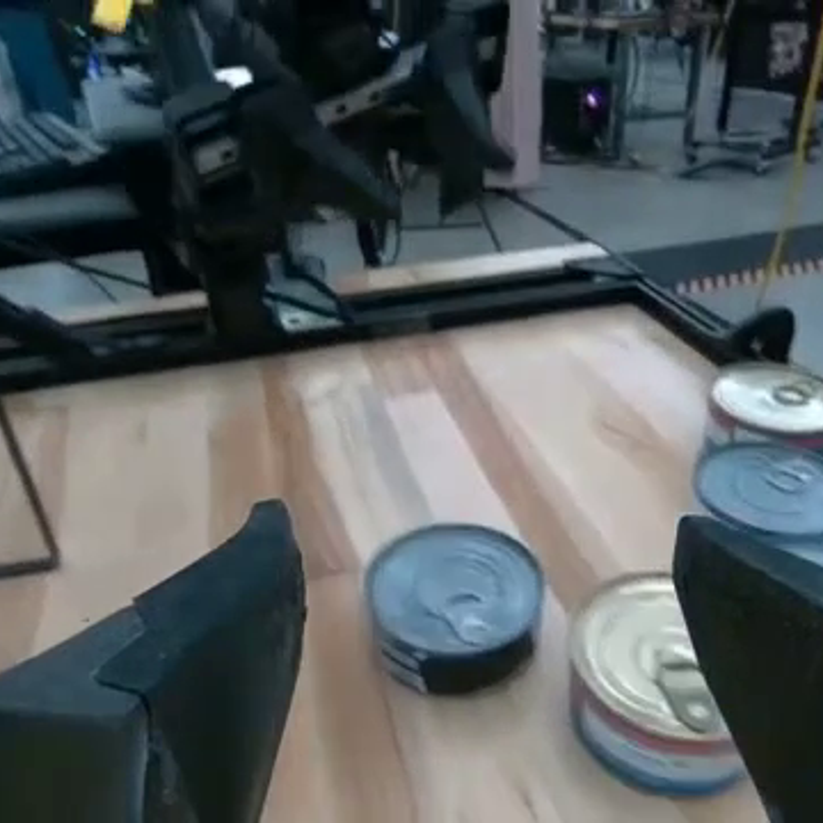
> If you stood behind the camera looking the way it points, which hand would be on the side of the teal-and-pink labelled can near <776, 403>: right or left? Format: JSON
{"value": "right"}
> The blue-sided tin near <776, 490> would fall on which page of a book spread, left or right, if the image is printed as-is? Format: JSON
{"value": "right"}
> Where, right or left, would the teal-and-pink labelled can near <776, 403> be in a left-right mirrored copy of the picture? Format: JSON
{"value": "left"}
